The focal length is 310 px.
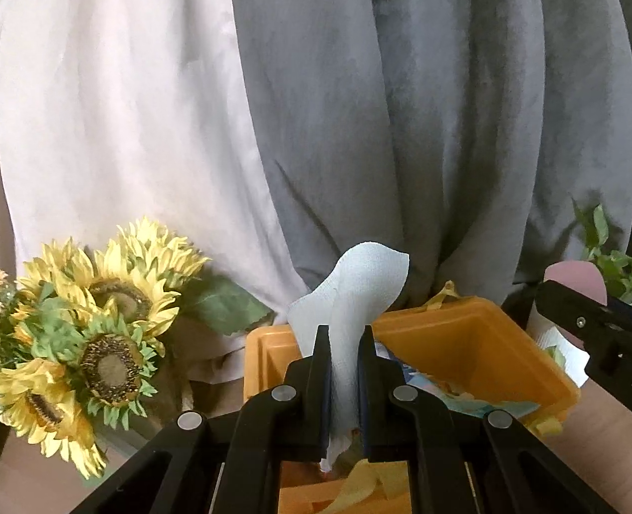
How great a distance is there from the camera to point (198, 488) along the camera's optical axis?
0.164 ft

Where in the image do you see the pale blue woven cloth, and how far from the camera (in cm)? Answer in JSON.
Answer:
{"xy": [352, 311], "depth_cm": 11.6}

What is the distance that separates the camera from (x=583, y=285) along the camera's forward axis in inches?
4.24

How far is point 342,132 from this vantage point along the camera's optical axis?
27.3cm

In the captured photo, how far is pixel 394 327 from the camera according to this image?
0.322m

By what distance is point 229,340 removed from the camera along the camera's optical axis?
40.3cm

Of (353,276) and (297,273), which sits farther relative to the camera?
(297,273)

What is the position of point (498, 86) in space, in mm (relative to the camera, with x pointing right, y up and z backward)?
(191, 184, -249)

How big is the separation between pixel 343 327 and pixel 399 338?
240mm

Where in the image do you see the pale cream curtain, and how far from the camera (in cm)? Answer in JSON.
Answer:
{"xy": [97, 117], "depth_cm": 24.6}

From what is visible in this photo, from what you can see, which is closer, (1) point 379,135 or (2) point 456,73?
(1) point 379,135

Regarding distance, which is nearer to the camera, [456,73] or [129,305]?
[129,305]

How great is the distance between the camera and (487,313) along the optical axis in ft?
1.057

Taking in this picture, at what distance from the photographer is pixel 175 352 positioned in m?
0.265

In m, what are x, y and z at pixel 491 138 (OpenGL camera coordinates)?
(0.192, 0.132, -0.281)

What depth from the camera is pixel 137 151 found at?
0.898 ft

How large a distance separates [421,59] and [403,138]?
87 millimetres

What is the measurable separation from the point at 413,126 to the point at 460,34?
15.3cm

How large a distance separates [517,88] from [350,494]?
37.6cm
